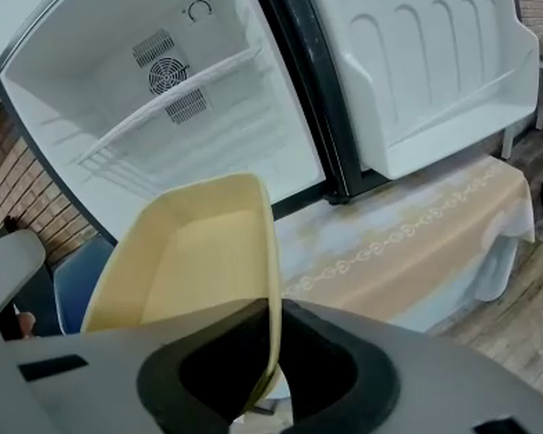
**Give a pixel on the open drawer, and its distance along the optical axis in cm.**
I can't spot any open drawer.

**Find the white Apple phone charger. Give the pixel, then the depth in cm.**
I'd need a view that shows the white Apple phone charger, and this one doesn't.

